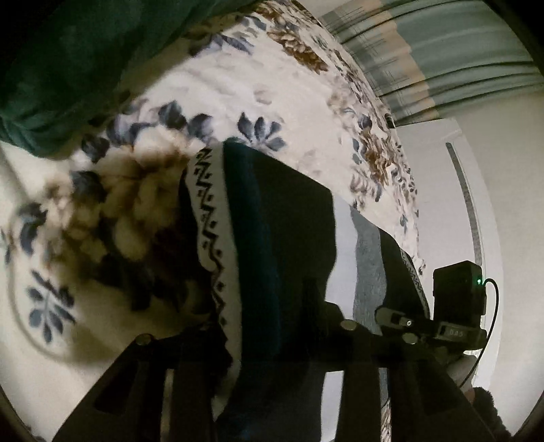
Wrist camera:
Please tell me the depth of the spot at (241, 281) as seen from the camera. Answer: roughly 7.8 centimeters
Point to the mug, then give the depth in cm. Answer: I don't see any mug in this image.
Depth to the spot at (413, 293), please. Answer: roughly 19.3 centimeters
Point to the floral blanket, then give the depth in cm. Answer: (238, 81), 15.9 centimeters
